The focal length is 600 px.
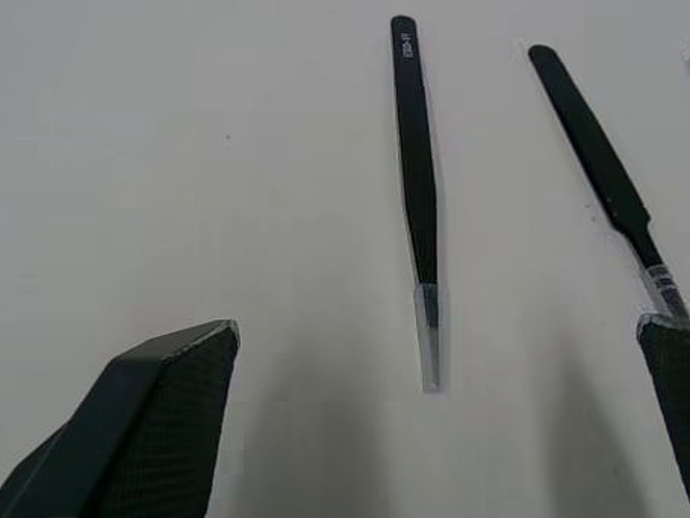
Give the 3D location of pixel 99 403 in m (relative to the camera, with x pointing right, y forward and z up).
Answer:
(-0.027, 0.068, -0.016)

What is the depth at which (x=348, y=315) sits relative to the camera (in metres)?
0.134

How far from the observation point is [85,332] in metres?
0.129

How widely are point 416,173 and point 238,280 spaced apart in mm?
55

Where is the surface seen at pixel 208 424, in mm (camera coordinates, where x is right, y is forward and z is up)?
(-20, 88, -24)

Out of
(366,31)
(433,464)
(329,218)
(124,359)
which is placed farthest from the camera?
(366,31)

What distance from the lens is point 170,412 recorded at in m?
0.073

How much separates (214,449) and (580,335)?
0.279 feet

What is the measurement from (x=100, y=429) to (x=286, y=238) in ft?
0.284

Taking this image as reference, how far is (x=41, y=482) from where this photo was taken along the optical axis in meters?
0.059

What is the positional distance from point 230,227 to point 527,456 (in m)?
0.086

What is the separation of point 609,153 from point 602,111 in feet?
0.078

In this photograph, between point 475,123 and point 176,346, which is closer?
point 176,346

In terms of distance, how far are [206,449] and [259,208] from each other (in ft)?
0.252

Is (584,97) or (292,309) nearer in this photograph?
(292,309)

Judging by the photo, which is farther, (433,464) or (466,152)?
(466,152)

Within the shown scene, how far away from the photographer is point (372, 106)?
0.178 m

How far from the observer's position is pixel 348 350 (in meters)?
0.128

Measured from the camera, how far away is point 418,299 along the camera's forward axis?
0.137 m

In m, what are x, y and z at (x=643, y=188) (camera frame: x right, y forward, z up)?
(0.084, 0.162, 0.020)

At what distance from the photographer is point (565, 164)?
0.546 ft

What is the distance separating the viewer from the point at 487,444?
0.116 m

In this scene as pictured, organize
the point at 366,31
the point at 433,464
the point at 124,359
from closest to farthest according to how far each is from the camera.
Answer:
1. the point at 124,359
2. the point at 433,464
3. the point at 366,31
